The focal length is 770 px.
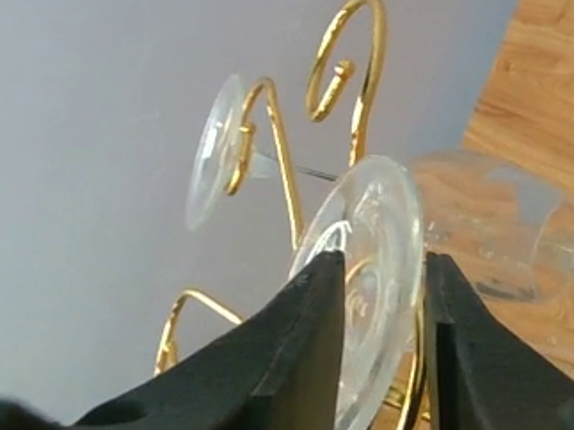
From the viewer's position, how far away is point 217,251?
90.4cm

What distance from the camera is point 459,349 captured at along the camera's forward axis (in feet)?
0.302

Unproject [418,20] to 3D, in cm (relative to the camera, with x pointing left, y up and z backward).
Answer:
(-15.0, 22.2, -85.0)

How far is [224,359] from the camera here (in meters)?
0.093

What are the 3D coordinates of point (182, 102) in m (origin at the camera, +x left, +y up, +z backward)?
(0.108, 0.121, -0.836)

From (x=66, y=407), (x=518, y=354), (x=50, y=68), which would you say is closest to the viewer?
(x=518, y=354)

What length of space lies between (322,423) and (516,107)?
2.276 ft

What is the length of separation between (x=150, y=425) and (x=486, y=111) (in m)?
0.785

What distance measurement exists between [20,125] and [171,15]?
0.186 meters

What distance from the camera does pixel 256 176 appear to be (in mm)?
881

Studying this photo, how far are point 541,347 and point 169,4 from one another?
496mm

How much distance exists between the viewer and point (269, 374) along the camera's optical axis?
8.8cm

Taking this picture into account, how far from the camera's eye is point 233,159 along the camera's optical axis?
0.325m

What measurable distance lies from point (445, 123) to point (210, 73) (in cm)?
28.2

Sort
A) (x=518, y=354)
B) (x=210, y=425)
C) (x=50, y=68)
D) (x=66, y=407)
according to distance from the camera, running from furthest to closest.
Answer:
1. (x=66, y=407)
2. (x=50, y=68)
3. (x=518, y=354)
4. (x=210, y=425)

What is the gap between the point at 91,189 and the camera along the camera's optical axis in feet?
2.792

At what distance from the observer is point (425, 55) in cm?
86.7

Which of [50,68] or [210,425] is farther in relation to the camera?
[50,68]

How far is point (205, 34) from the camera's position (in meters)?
0.814

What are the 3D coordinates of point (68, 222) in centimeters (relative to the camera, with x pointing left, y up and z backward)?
(22.6, -0.7, -86.0)

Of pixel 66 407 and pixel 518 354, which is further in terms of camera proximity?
pixel 66 407

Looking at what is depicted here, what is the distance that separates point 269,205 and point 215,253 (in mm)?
82
